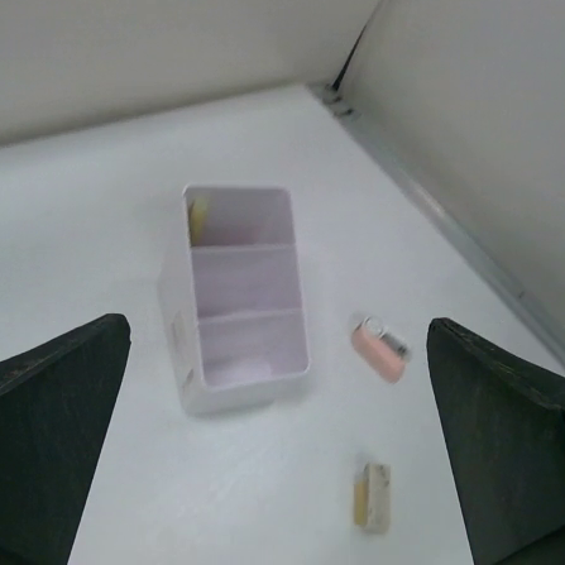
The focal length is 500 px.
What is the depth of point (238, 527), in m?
0.388
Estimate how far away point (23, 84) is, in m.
0.461
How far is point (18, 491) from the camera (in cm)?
9.2
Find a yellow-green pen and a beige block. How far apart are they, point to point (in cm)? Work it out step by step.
Yellow-green pen: pixel (199, 215), depth: about 40.6 cm
Beige block: pixel (373, 496), depth: about 42.1 cm
Offset across the image: about 27.9 cm
Depth offset = 42.1 - 40.6 = 1.5 cm
Total distance = sqrt(offset across the image^2 + depth offset^2) = sqrt(27.9^2 + 1.5^2) = 27.9 cm
